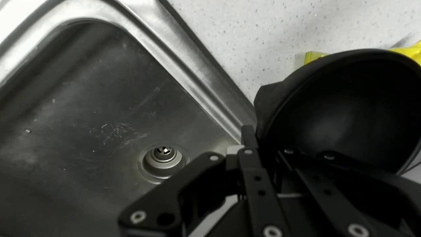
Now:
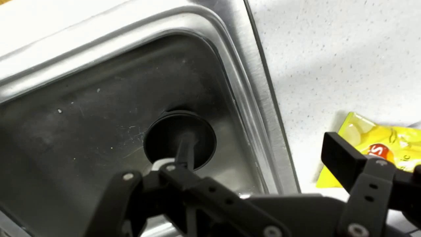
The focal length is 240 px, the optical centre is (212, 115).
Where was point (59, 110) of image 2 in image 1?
[27, 130]
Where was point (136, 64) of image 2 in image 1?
[77, 64]
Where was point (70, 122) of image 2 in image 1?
[43, 138]
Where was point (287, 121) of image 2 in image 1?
[241, 82]
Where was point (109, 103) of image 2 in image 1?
[70, 110]
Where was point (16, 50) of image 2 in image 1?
out of view
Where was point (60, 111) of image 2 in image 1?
[28, 131]
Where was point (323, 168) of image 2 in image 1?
hidden
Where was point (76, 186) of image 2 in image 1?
[78, 192]
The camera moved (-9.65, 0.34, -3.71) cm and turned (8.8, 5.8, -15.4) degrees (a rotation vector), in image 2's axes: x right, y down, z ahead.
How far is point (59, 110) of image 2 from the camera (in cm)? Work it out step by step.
In image 1: (27, 130)
Lens distortion: small
Corrected for the turn = (27, 130) rotated by (-8.8, -5.8, 15.4) degrees = (-18, 112)
Shift in x = -18 − 59 = -77 px
Pixels from centre = -18 − 212 = -230 px
Depth = (focal length × move right − pixels from centre × move ahead) / shift = (240 × (-9.65) − (-230) × (-3.71)) / (-77) = (-2316 − 853.3) / (-77) = -3169.3 / (-77) = 41.2 cm
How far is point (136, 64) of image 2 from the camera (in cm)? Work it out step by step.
In image 1: (77, 64)
Lens distortion: small
Corrected for the turn = (77, 64) rotated by (-8.8, -5.8, 15.4) degrees = (63, 61)
Shift in x = 63 − 136 = -73 px
Pixels from centre = 63 − 212 = -149 px
Depth = (focal length × move right − pixels from centre × move ahead) / shift = (240 × (-9.65) − (-149) × (-3.71)) / (-73) = (-2316 − 552.79) / (-73) = -2868.79 / (-73) = 39.3 cm
